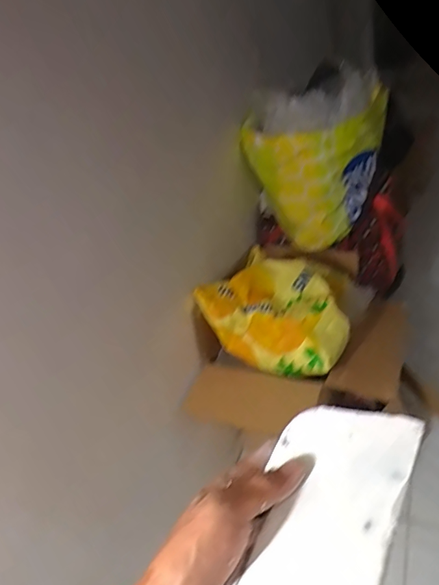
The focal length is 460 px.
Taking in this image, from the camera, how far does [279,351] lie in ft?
3.614

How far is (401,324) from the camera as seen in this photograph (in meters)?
1.237

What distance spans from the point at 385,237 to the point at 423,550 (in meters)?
0.889

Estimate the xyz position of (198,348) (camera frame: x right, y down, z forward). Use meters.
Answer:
(-0.056, 0.149, 1.223)

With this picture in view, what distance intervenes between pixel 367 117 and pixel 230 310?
67.8 centimetres

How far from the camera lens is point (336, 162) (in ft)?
4.246

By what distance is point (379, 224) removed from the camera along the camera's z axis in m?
1.440

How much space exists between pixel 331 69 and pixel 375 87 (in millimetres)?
165

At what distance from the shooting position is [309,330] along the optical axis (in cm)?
109.7

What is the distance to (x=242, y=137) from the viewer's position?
144.3cm

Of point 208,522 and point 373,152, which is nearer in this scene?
point 208,522

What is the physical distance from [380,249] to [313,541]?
131.7 centimetres

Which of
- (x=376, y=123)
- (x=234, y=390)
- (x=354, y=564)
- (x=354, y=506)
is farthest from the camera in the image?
(x=376, y=123)

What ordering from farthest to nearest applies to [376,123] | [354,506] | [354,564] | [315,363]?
1. [376,123]
2. [315,363]
3. [354,506]
4. [354,564]

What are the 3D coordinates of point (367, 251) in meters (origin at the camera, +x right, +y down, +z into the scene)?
(0.472, -0.130, 1.454)

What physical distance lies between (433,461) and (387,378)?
0.409 metres

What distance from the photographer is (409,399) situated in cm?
141.2

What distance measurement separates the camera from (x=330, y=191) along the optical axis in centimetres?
133.5

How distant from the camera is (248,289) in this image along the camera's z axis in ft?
3.905

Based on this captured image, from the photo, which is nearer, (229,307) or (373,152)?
(229,307)

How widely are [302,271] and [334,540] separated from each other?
100.0cm

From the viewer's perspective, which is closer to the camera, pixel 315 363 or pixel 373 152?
pixel 315 363

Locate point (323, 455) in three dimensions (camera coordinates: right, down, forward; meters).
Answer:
(0.069, 0.108, 0.303)
